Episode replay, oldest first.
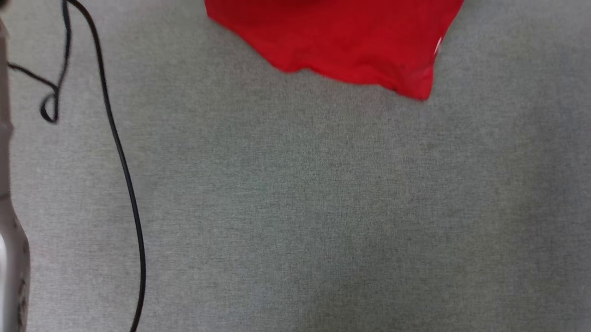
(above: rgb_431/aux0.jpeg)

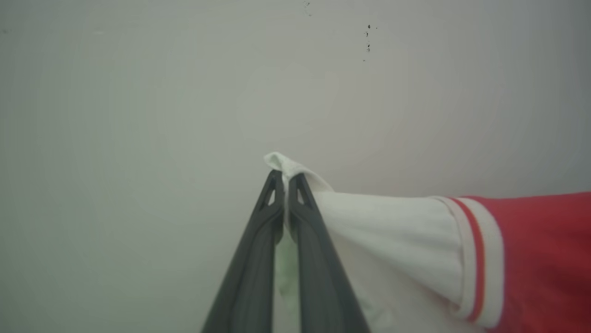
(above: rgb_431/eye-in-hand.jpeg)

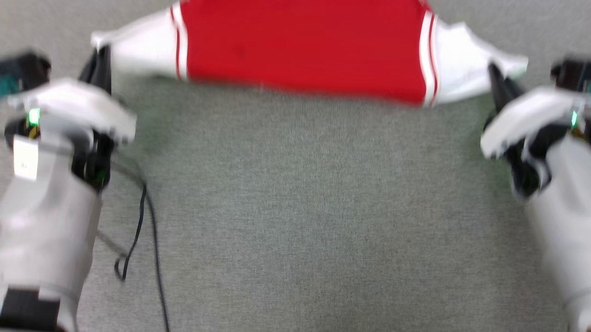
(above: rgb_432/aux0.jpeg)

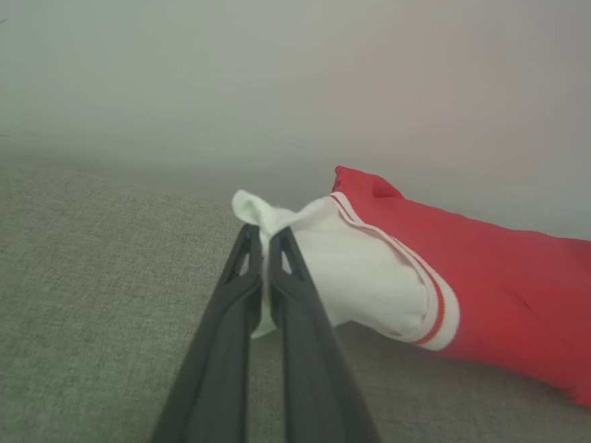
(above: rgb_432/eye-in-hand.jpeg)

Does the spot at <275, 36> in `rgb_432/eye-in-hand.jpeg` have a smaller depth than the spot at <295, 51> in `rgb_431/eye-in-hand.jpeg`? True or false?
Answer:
true
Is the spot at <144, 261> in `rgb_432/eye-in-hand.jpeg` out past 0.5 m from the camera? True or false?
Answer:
false
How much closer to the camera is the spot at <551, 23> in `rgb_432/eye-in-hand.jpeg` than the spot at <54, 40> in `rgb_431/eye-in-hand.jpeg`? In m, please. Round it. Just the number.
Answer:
0.05
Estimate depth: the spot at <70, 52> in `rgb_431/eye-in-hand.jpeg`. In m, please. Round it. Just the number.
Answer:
0.34
